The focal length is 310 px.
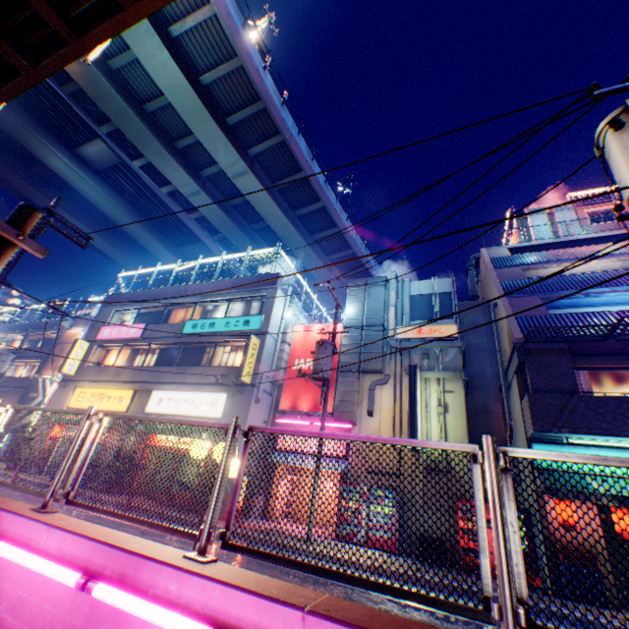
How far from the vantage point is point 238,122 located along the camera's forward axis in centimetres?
2367

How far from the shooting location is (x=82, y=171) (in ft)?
98.4

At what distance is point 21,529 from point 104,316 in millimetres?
24525

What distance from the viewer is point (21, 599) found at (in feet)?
10.0

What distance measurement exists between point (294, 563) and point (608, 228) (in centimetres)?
2554

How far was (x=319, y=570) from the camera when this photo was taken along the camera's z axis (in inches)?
106

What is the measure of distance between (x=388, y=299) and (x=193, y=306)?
1330 centimetres

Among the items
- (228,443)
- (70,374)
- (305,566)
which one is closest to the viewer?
(305,566)

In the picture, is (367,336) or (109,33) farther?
(367,336)

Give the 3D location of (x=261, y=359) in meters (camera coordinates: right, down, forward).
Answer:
(-2.78, 2.37, 16.64)

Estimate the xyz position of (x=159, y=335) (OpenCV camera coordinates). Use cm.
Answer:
(-1018, 139, 2069)

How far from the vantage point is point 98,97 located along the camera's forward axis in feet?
71.6

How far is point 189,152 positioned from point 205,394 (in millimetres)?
20783

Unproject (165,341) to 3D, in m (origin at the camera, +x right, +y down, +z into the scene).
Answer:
(-9.55, 1.73, 20.17)

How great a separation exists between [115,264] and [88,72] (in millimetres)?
30752

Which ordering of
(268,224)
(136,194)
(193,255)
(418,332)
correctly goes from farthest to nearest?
(193,255) → (136,194) → (268,224) → (418,332)

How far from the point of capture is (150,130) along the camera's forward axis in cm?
2372

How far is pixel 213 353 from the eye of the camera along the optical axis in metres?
18.3

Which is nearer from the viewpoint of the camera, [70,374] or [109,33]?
[109,33]

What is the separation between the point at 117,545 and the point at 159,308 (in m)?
22.2

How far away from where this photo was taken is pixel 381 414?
48.3ft

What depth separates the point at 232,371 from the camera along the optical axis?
1694cm

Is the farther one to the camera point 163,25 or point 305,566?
point 163,25
